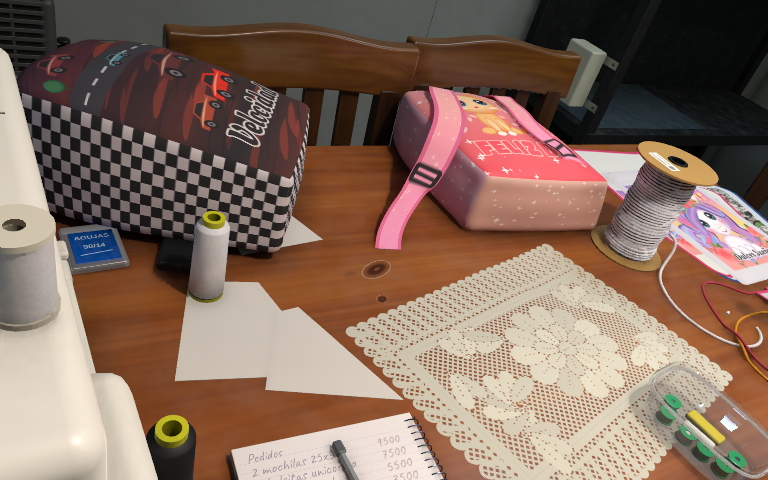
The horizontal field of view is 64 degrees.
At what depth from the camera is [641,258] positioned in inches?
38.95

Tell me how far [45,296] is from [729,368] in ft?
2.826

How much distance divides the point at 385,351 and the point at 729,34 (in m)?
2.594

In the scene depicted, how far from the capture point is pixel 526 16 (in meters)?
2.090

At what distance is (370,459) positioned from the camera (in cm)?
56.8

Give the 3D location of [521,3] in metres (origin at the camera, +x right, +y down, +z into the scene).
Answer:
(0.460, -0.791, 2.047)

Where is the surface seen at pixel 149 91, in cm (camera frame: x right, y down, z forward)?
(-26.8, -17.0, 69.9)

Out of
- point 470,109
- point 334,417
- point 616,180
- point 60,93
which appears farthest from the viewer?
point 616,180

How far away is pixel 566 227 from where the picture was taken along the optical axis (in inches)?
39.65

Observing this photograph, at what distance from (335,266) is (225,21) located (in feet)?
3.687

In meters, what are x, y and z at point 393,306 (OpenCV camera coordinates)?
(0.012, 0.083, 0.764)

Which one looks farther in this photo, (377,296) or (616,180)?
(616,180)

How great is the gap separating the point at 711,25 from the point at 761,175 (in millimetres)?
1303

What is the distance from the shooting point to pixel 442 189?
0.970 m

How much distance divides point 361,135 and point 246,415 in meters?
1.606

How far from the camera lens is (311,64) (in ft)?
3.328

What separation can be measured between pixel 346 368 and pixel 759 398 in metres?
0.555

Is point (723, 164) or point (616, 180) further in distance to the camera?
point (723, 164)

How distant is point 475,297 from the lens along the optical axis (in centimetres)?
82.0

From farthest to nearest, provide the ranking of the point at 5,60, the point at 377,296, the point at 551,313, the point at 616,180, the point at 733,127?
the point at 733,127
the point at 616,180
the point at 551,313
the point at 377,296
the point at 5,60

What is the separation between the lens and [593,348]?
79.6cm

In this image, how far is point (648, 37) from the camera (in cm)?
238.9

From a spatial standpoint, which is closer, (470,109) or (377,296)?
(377,296)
